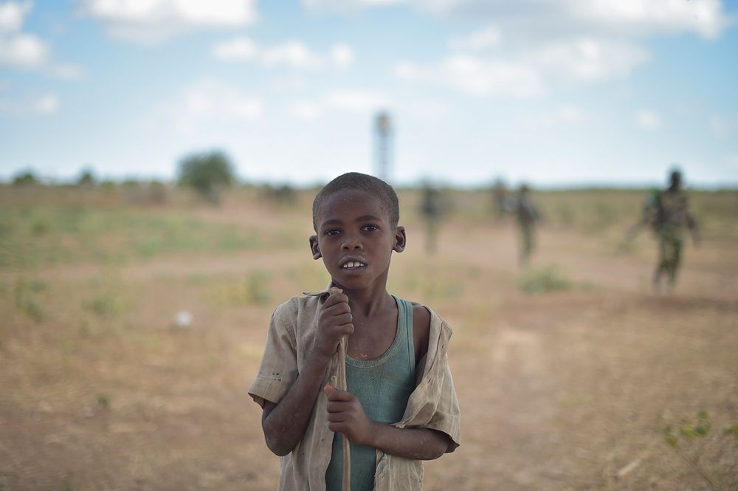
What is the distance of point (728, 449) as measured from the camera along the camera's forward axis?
3137mm

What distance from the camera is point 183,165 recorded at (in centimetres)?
4575

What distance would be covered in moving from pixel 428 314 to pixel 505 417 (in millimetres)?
3502

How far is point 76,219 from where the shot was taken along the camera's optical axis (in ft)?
73.3

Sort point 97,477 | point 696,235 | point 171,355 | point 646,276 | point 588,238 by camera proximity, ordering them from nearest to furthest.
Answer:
point 97,477, point 171,355, point 696,235, point 646,276, point 588,238

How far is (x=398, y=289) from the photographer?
430 inches

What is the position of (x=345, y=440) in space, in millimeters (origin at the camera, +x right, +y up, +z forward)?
(-61, -511, 1451)

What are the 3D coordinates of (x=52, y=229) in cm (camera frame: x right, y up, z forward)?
(-1012, 50, 1770)

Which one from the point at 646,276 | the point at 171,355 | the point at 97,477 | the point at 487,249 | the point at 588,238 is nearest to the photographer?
the point at 97,477

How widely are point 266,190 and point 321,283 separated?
34479 mm

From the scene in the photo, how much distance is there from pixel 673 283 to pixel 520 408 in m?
5.74

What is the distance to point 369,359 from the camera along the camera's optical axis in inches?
63.3

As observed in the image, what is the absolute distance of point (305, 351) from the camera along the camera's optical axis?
1562mm

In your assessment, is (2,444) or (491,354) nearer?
(2,444)

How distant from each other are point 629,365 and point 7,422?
545 centimetres

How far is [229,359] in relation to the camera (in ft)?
19.3

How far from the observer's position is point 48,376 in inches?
183

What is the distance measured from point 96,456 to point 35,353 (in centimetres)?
206

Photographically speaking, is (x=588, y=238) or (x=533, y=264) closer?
(x=533, y=264)

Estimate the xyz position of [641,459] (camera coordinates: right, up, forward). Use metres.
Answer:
(1.73, -1.36, 3.51)

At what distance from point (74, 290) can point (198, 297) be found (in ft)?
6.26

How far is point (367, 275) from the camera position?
5.01 ft

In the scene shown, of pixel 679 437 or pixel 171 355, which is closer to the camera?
pixel 679 437
